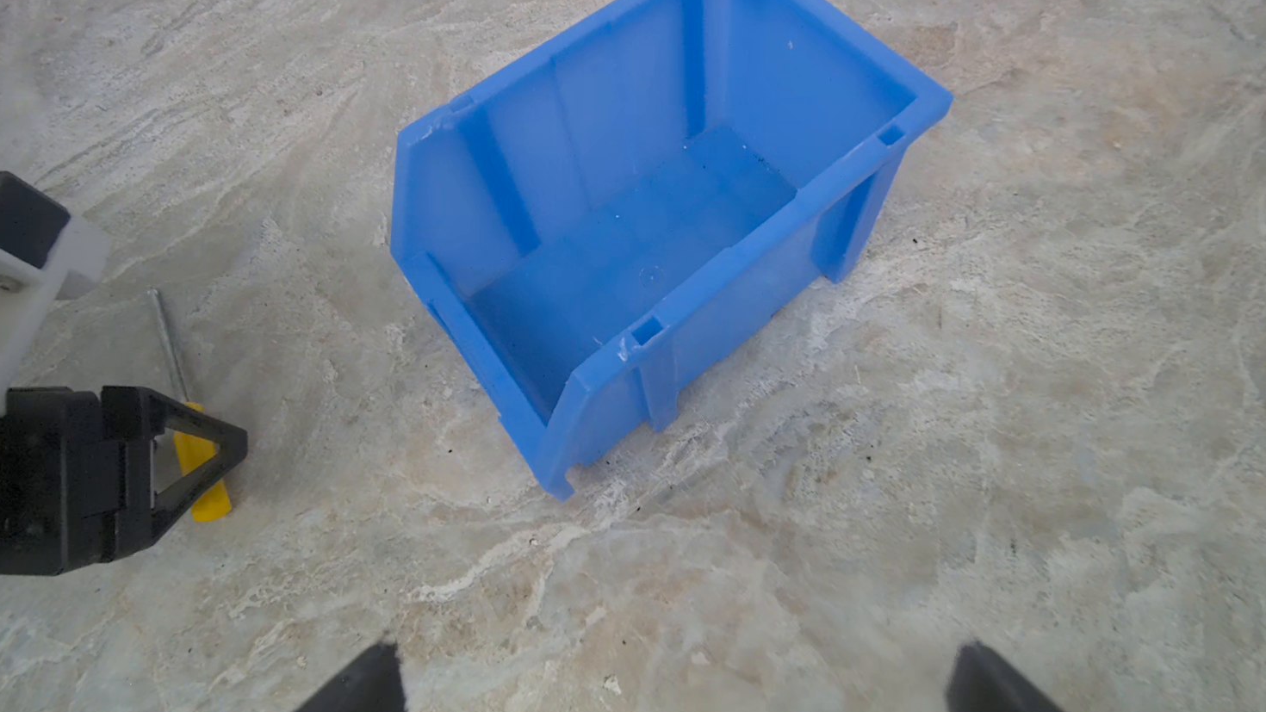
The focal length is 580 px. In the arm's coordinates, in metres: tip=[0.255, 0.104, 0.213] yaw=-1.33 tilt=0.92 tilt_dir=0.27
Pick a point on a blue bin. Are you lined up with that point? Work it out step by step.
Blue bin: pixel (655, 176)
Where the gripper would land if it went straight down: (695, 656)
Offset right in the image ~ -0.022 m
Offset up in the image ~ 0.267 m
Image right, in the arm's axes = (cos(yaw), sin(yaw)) = (cos(-1.33), sin(-1.33)) = (0.238, -0.971)
Image up, in the arm's axes = (-sin(yaw), cos(yaw)) = (0.971, 0.238)
Move = offset right * image right + offset up * image up = -0.022 * (0.238, -0.971) + 0.267 * (0.971, 0.238) = (0.254, 0.085) m
Goal = tip + move = (0.255, 0.104) + (0.254, 0.085) = (0.509, 0.189) m
Distance to move = sqrt(0.254**2 + 0.085**2) = 0.268 m
Lined up (within 0.02 m)? 0.268 >= 0.02, so no
